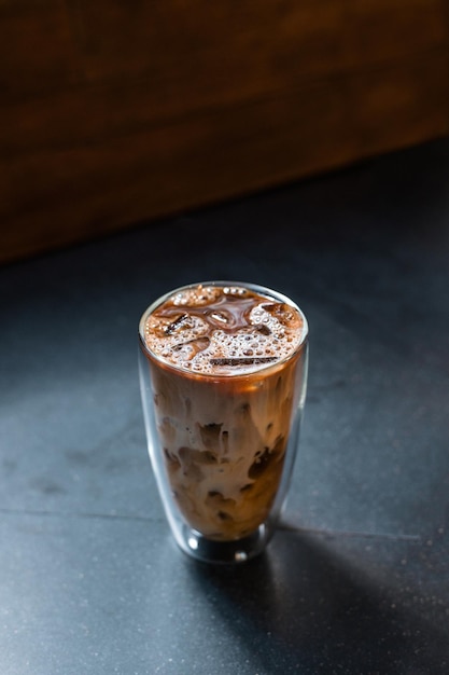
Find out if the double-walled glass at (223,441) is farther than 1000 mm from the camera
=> no
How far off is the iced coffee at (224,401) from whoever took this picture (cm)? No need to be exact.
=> 58 cm
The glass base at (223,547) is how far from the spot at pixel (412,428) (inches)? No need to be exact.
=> 6 in
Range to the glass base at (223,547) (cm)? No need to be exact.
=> 65 cm
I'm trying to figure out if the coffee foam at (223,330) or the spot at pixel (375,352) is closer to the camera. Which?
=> the coffee foam at (223,330)
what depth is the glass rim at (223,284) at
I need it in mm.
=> 654 mm
